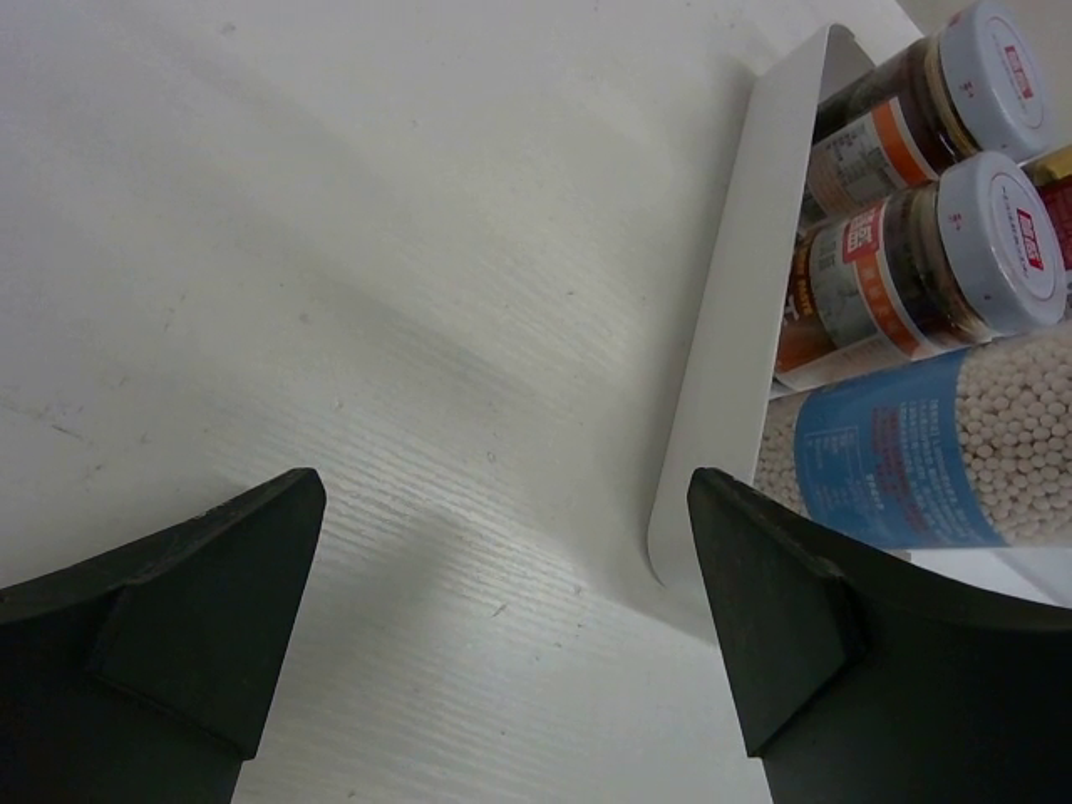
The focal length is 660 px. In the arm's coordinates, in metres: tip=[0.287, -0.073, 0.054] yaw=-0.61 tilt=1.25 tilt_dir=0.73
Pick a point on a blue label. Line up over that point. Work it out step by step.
Blue label: pixel (880, 464)
Going straight down, the gripper lands at: (422, 508)
Offset right in the image ~ 0.110 m
Offset up in the image ~ 0.012 m
Image right, in the arm's axes = (cos(yaw), sin(yaw)) = (cos(-0.61), sin(-0.61)) = (0.820, -0.573)
Image up, in the arm's axes = (-sin(yaw), cos(yaw)) = (0.573, 0.820)
Move = offset right * image right + offset up * image up = 0.110 * (0.820, -0.573) + 0.012 * (0.573, 0.820) = (0.097, -0.053) m
Target = tip + move = (0.287, -0.073) + (0.097, -0.053) = (0.384, -0.126) m
Length of the move = sqrt(0.097**2 + (-0.053)**2) = 0.111 m
Lined up to begin with (within 0.02 m)? 0.111 >= 0.02, so no
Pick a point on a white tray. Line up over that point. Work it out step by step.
White tray: pixel (716, 431)
Going straight down, the gripper lands at: (422, 508)
Offset right in the image ~ 0.091 m
Offset up in the image ~ 0.029 m
Image right, in the arm's axes = (cos(yaw), sin(yaw)) = (cos(-0.61), sin(-0.61)) = (0.820, -0.573)
Image up, in the arm's axes = (-sin(yaw), cos(yaw)) = (0.573, 0.820)
Move = offset right * image right + offset up * image up = 0.091 * (0.820, -0.573) + 0.029 * (0.573, 0.820) = (0.091, -0.028) m
Target = tip + move = (0.287, -0.073) + (0.091, -0.028) = (0.378, -0.101) m
Length of the move = sqrt(0.091**2 + (-0.028)**2) = 0.095 m
Lined up to begin with (within 0.02 m)? 0.095 >= 0.02, so no
